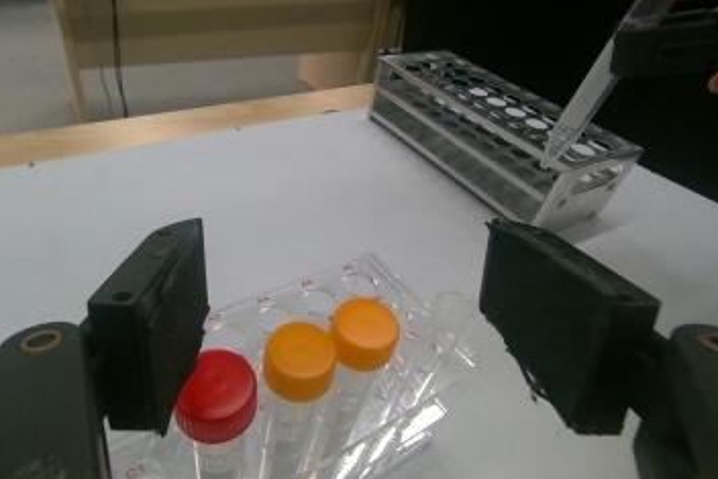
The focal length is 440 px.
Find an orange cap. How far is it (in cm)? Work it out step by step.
Pixel: (298, 349)
Opposite edges: (299, 323), (299, 400)
Span in pixels = 400 - 323 = 77 px
Physical span ~ 2.2 cm
Depth = focal length * physical span / span in pixels = 440 * 2.2 / 77 = 12.6 cm
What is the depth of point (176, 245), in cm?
8.7
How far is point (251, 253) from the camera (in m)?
0.330
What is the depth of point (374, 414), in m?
0.167
